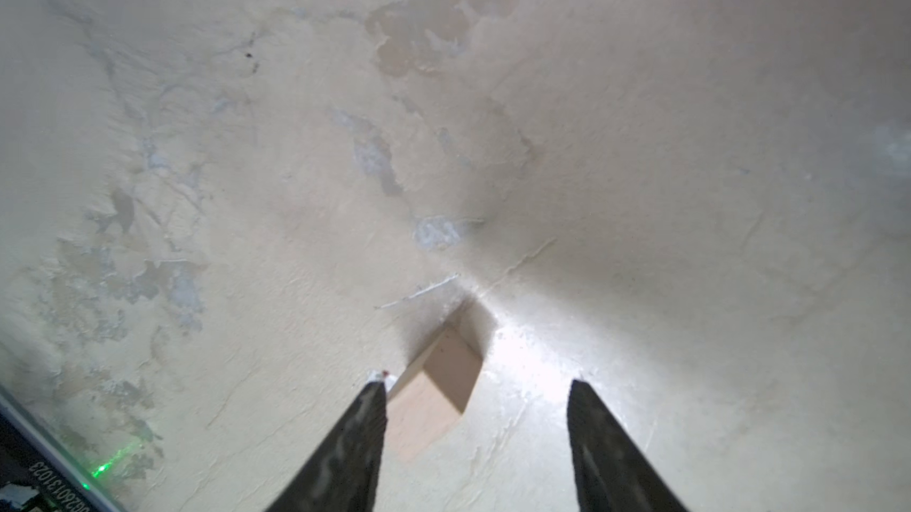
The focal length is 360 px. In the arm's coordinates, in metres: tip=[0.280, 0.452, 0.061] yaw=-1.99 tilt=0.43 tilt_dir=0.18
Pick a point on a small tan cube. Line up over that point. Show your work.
Small tan cube: at (428, 399)
Spot straight below the gripper: (503, 330)
Error right in the image ≈ -0.020 m
Error up in the image ≈ -0.012 m
Image right, in the arm's axes = (cos(yaw), sin(yaw)) = (cos(-1.99), sin(-1.99)) = (-0.407, -0.913)
Image up, in the arm's axes = (-sin(yaw), cos(yaw)) = (0.913, -0.407)
Move = error right × image right + error up × image up = -0.020 × (-0.407, -0.913) + (-0.012) × (0.913, -0.407) = (-0.003, 0.023) m
Target = tip + move = (0.280, 0.452) + (-0.003, 0.023) = (0.277, 0.475) m
Distance to move = √((-0.003)² + 0.023²) = 0.023 m
Lined up already (within 0.02 m)? 0.023 ≥ 0.02, so no
